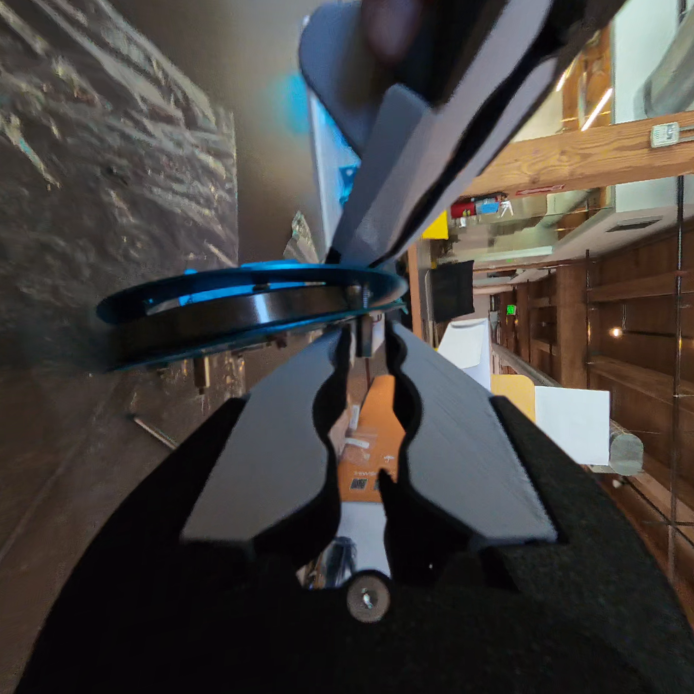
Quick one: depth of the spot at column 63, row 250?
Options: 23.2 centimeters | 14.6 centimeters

14.6 centimeters

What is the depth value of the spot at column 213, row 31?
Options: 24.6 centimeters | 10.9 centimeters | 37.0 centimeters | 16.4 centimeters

24.6 centimeters

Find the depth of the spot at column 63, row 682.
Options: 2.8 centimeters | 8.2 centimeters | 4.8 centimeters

4.8 centimeters

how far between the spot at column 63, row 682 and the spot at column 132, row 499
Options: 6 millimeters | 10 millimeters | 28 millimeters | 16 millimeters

28 millimeters

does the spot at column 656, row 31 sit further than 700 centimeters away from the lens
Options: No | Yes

No

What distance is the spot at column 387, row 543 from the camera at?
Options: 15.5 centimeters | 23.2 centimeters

23.2 centimeters

